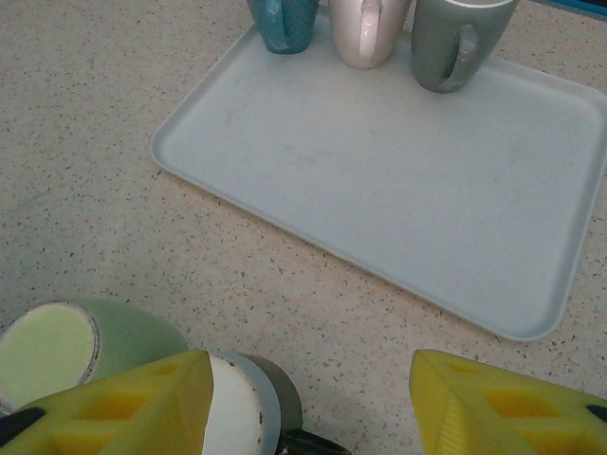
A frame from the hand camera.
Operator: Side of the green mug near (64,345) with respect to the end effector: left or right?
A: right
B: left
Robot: B: left
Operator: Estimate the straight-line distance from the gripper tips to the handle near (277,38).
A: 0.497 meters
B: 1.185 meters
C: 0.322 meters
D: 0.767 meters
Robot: C: 0.322 meters
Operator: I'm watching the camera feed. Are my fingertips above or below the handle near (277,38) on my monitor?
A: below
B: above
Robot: A: below
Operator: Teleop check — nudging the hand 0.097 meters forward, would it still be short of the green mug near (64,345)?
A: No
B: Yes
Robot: A: No
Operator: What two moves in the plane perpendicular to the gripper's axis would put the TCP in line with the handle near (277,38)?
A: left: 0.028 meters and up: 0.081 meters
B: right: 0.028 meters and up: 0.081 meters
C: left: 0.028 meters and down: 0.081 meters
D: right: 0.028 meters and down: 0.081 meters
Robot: A: left: 0.028 meters and up: 0.081 meters
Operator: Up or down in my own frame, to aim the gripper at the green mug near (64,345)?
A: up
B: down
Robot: B: down
